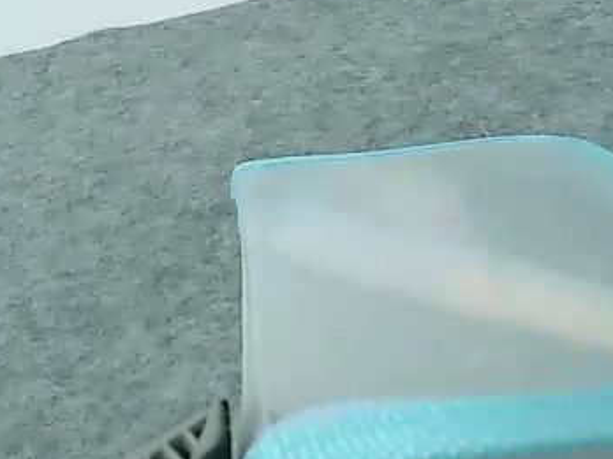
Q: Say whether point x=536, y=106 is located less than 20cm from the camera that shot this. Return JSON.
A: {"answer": false}
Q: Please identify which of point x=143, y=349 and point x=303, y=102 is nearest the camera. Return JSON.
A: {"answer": "point x=143, y=349"}
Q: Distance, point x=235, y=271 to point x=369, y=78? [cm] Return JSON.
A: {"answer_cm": 12.7}
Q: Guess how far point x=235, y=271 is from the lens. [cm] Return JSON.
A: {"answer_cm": 28.7}
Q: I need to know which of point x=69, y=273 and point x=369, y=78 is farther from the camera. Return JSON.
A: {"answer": "point x=369, y=78"}
